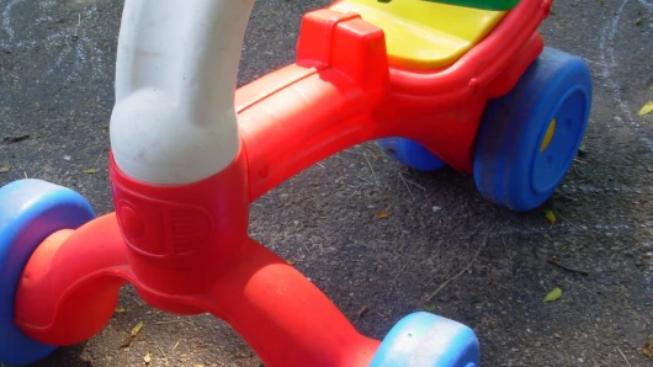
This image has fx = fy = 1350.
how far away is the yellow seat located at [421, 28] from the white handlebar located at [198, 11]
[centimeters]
31.0cm
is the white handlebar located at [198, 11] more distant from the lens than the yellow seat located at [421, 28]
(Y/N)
N
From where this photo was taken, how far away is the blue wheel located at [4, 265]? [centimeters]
It's roughly 107.9cm from the lens.
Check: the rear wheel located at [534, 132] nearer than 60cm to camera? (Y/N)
N
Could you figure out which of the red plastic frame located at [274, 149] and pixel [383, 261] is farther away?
I think pixel [383, 261].
